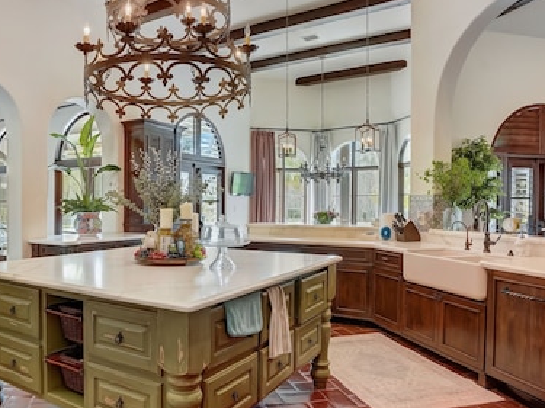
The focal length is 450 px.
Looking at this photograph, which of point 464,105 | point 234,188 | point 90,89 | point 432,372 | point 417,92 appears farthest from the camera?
point 234,188

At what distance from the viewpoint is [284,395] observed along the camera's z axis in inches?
119

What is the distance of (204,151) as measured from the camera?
8.64 metres

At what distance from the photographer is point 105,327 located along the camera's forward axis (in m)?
1.96

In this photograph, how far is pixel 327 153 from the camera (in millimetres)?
10184

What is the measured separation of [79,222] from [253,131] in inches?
218

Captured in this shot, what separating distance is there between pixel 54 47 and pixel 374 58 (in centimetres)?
605

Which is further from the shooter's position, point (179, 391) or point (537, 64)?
point (537, 64)

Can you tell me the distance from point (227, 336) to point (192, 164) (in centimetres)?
647

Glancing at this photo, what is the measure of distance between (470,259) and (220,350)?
276 cm

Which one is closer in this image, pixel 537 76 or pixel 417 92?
pixel 417 92

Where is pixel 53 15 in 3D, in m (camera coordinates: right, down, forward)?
(-2.58, -2.22, 4.96)

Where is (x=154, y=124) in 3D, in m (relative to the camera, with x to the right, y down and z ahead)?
(-1.63, -1.10, 6.00)

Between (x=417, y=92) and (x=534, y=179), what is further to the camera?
(x=534, y=179)

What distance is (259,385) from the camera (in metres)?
2.35

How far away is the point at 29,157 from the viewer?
184 inches

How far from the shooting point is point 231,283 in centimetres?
214

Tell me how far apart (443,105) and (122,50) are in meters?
3.63

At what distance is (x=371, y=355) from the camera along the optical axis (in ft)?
12.9

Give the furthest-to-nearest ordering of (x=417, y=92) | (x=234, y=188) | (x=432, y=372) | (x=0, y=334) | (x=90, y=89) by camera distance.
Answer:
(x=234, y=188), (x=417, y=92), (x=432, y=372), (x=90, y=89), (x=0, y=334)

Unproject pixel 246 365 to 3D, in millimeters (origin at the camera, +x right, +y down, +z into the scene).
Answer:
(-139, 799, 2216)

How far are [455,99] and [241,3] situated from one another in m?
3.15

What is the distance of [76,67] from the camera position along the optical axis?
519 cm
